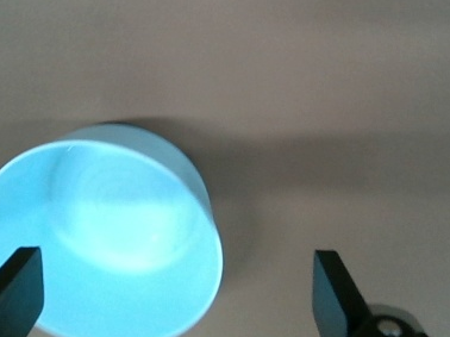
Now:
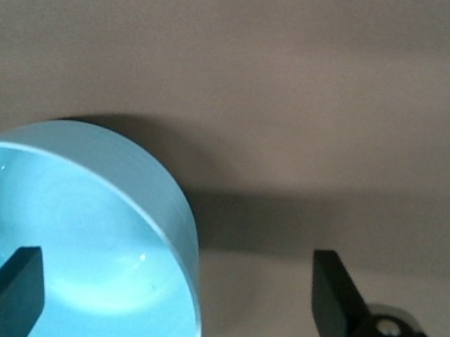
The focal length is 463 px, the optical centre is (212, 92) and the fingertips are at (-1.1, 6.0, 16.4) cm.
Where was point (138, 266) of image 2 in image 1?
[163, 231]
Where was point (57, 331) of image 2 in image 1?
[102, 287]
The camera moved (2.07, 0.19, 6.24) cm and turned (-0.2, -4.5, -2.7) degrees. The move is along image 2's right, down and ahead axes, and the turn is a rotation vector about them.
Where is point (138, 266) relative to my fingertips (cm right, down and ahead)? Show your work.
Same point in image 1: (163, 231)
Lens distortion: small
Without the rotation = (163, 231) rotated by (0.2, 4.5, 2.7) degrees = (193, 227)
Shift in x = 193 − 138 = 55 px
Pixels from centre = 193 − 212 = -19 px
Depth = (focal length × move right − pixels from centre × move ahead) / shift = (463 × 2.07 − (-19) × 6.24) / 55 = (958.41 − (-118.56)) / 55 = 1076.97 / 55 = 19.6 cm
Right of the camera = (x − centre x) × depth / focal length = (138 − 212) × 19.6 / 463 = -3.1 cm
Down from the camera = (y − centre y) × depth / focal length = (266 − 92) × 19.6 / 463 = 7.4 cm
Offset = (right, down, depth) − fingertips = (-3.1, 7.4, 19.6) − (-1.1, 6.0, 16.4) = (-2.0, 1.4, 3.2) cm
Would the fingertips close on that exact spot? no
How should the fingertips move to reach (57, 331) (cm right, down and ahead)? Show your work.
Same point in image 1: (102, 287)
Lens distortion: small
Without the rotation = (102, 287) rotated by (0.2, 4.5, 2.7) degrees = (131, 278)
Shift in x = 131 − 57 = 74 px
Pixels from centre = 131 − 212 = -81 px
Depth = (focal length × move right − pixels from centre × move ahead) / shift = (463 × 2.07 − (-81) × 6.24) / 74 = (958.41 − (-505.44)) / 74 = 1463.85 / 74 = 19.8 cm
Right of the camera ≈ -6.7 cm
Down from the camera ≈ 10.4 cm
Offset = (right, down, depth) − fingertips = (-6.7, 10.4, 19.8) − (-1.1, 6.0, 16.4) = (-5.6, 4.4, 3.4) cm
Would the fingertips close on that exact spot? no
